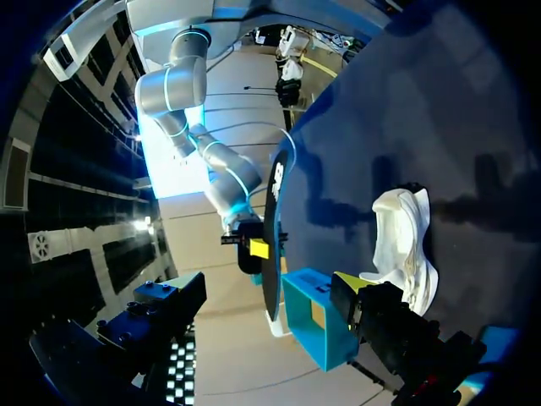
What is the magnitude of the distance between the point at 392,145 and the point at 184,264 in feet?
8.120

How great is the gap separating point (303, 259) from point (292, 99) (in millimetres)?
2116

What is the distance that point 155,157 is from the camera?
4.644 ft

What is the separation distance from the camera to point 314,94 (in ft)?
5.608

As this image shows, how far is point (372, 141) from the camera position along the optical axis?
1.186 ft

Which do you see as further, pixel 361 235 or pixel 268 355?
pixel 268 355

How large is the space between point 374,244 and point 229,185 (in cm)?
42.2

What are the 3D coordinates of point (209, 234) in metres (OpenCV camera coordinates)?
(-0.759, 0.347, 2.169)

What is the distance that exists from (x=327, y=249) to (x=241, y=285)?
2.092 m

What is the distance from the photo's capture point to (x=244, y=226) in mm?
358

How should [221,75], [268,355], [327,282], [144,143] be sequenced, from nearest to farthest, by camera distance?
[327,282] < [144,143] < [268,355] < [221,75]

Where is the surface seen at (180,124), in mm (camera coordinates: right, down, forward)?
(-280, -262, 474)

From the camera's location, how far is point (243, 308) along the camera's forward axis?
96.23 inches

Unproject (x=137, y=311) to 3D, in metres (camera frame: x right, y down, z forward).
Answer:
(-0.055, 0.044, 0.050)

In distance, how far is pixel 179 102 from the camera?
0.331 meters

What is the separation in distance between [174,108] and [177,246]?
211.7 cm

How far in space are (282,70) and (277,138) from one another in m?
1.032

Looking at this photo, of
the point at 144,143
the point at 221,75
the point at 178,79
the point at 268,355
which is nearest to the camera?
the point at 178,79

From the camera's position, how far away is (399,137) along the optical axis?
0.283 metres

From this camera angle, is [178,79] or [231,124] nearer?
[178,79]

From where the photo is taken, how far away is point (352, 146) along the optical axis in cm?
43.3

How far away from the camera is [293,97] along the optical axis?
205.5 cm

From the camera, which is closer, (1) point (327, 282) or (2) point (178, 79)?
(2) point (178, 79)
